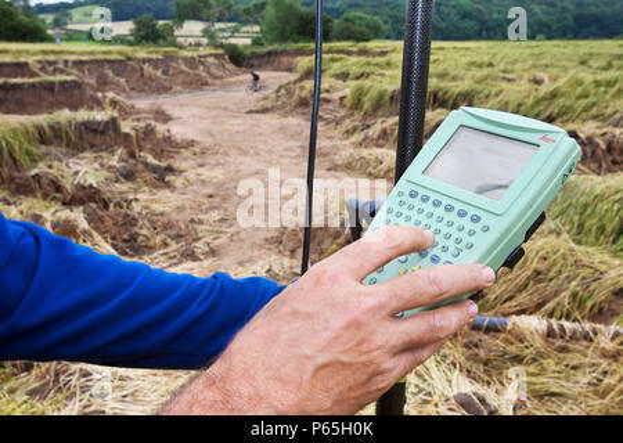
Taking depth into account, the handheld gps controller at 478,191 and the lcd display screen at 481,162 are 2.5 cm apart.
From the lens, the lcd display screen is about 47.2 cm away.
In this image, the depth of the handheld gps controller is roughly 46.0 cm.
Of the spot at 452,155 and the spot at 305,345, the shallower in depth is the spot at 305,345.
The camera sees the spot at 180,342 at a depth of 55.0 cm.
